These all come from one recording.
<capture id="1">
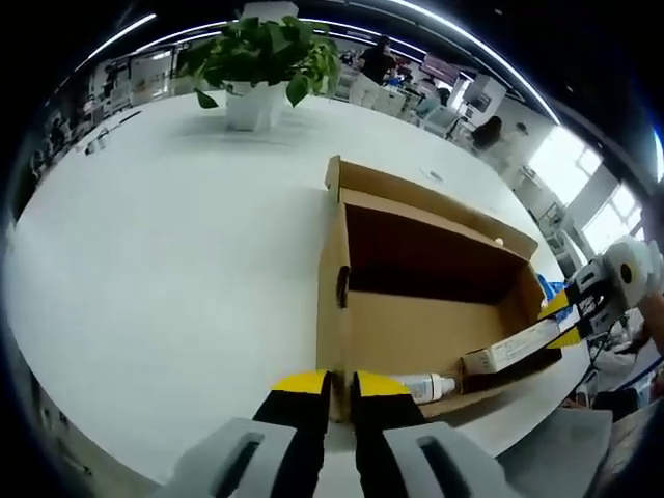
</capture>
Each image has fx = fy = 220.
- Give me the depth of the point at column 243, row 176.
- 29.4 centimetres.
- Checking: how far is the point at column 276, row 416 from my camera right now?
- 6.6 centimetres.
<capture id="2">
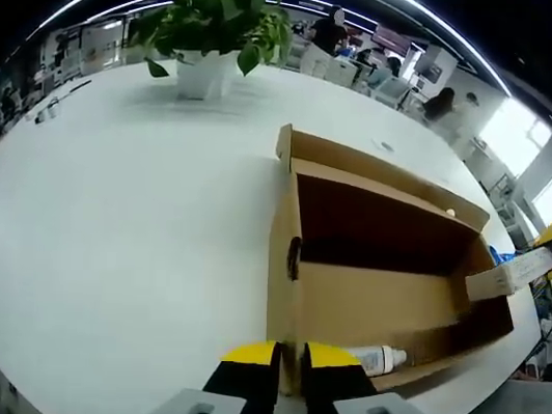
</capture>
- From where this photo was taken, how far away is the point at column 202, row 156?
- 30.7 centimetres.
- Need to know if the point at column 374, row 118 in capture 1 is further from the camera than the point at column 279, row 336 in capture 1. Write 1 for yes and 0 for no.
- 1
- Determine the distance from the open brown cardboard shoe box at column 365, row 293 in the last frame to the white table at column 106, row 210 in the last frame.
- 32.2 centimetres.
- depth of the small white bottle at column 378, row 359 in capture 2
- 13.4 centimetres.
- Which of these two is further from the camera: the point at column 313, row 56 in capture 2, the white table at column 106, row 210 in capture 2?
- The point at column 313, row 56 in capture 2.
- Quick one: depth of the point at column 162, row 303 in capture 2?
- 16.2 centimetres.
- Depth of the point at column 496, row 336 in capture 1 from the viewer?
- 25.1 centimetres.
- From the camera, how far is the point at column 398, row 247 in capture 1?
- 19.7 centimetres.
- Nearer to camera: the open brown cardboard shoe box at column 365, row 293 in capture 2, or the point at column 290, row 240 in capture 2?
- The point at column 290, row 240 in capture 2.
